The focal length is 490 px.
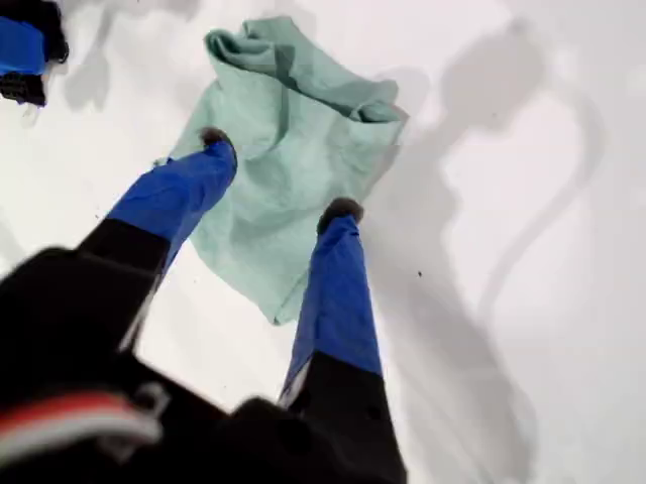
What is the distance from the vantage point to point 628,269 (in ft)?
0.896

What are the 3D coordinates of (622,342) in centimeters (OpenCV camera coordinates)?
(16.8, 5.6, 27.8)

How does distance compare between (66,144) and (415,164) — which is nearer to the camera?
(415,164)

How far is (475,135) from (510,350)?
5.27 inches

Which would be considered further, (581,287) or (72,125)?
(72,125)

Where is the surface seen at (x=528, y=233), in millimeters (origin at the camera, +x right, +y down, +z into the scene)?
(124, -5, 296)

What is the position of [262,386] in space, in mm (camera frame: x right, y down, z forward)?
(-45, 115, 393)

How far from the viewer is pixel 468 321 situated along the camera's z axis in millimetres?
317

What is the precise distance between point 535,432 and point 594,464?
1.34 inches

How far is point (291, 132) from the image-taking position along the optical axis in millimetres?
341

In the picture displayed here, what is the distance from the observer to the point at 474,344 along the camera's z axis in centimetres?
31.6

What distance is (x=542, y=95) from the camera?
28.6 centimetres

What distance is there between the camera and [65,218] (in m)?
0.482

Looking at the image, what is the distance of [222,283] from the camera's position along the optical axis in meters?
0.403

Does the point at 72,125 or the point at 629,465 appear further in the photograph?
the point at 72,125

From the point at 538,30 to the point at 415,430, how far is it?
0.262 metres

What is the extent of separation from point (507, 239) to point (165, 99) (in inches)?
11.55

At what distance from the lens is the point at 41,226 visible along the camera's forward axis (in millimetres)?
498

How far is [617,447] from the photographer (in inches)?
11.16

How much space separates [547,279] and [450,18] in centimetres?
16.9

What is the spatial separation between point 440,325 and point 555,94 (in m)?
0.155
